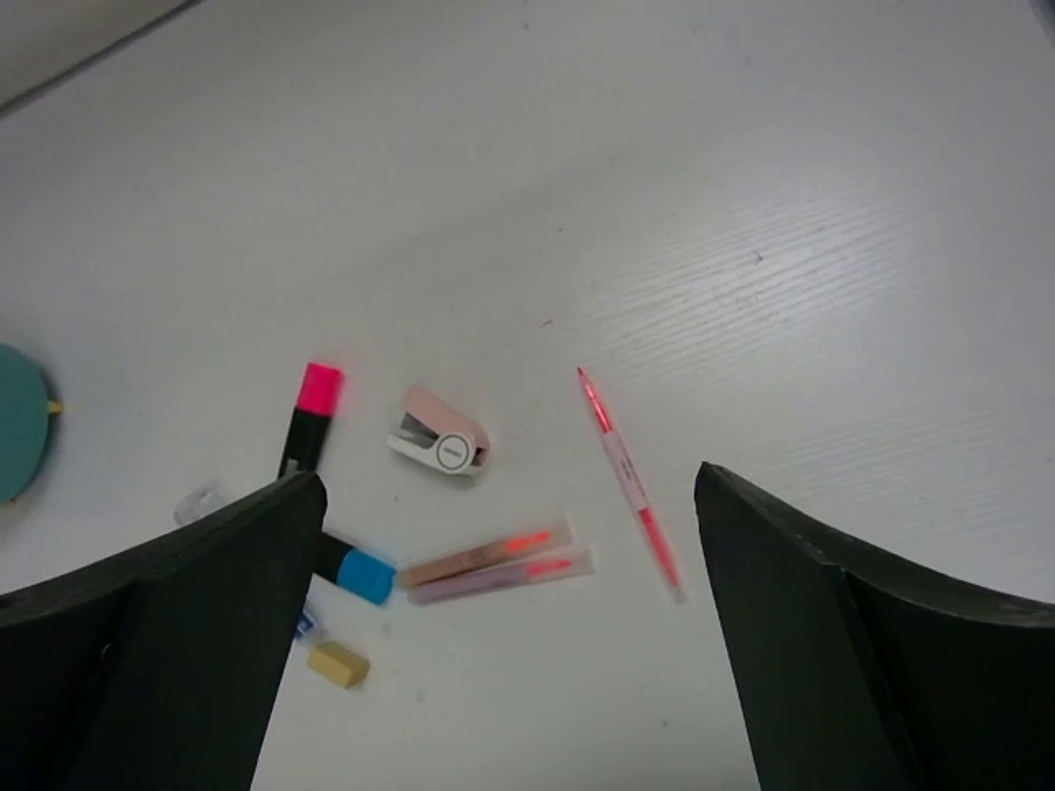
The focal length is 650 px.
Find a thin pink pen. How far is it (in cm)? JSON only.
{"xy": [610, 437], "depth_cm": 38.8}
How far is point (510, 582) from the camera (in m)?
0.388
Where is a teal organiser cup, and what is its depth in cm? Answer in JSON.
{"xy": [27, 411], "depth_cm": 49.6}
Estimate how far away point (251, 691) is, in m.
0.111
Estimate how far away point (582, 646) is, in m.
0.376
